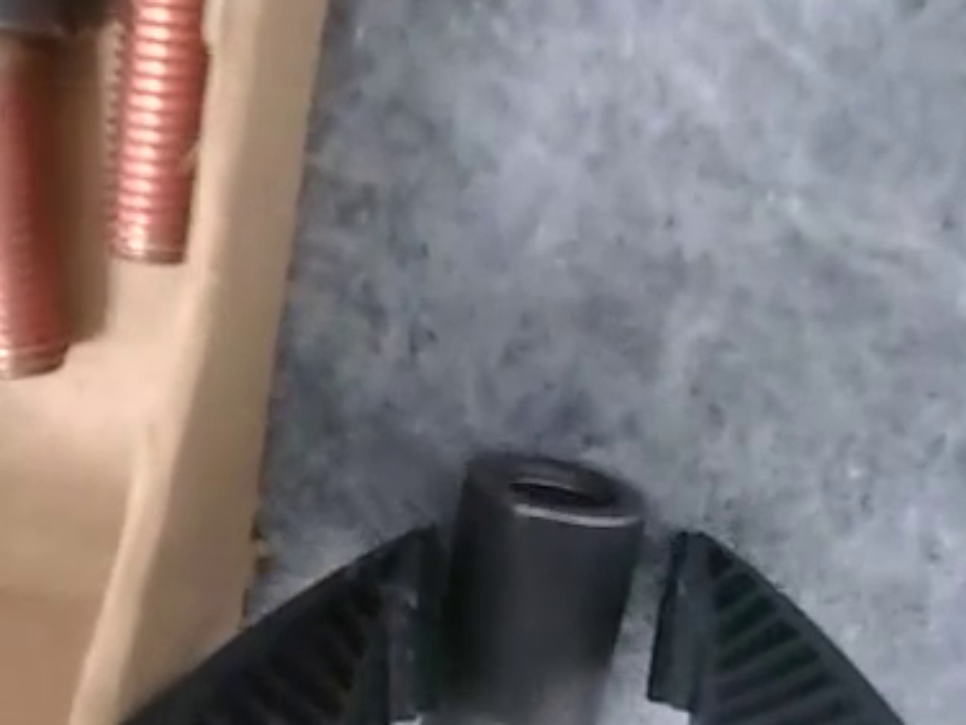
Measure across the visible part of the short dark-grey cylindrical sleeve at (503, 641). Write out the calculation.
Physical span: about 1.7 cm
Endpoints: (442, 628), (610, 666)
Span in the image = sqrt((610 - 442)^2 + (666 - 628)^2) = 172 px
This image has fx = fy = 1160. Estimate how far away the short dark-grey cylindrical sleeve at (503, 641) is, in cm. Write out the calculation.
Distance from the camera = focal length * physical span / span in the image = 1160 * 1.7 / 172 = 11.5 cm
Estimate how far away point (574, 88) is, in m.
0.12
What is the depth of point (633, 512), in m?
0.12
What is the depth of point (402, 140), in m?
0.13
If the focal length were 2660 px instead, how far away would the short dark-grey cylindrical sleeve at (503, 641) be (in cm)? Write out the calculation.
Distance from the camera = focal length * physical span / span in the image = 2660 * 1.7 / 172 = 26.3 cm
